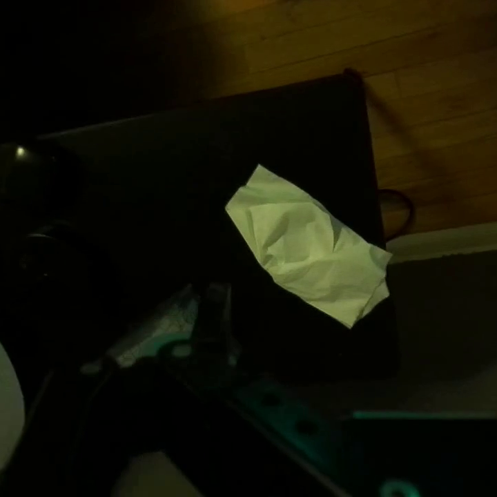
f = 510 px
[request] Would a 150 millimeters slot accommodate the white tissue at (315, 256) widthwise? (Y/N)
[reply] Y
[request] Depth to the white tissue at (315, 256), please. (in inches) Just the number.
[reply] 24.2
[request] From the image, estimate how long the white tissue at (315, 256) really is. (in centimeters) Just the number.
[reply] 21.9
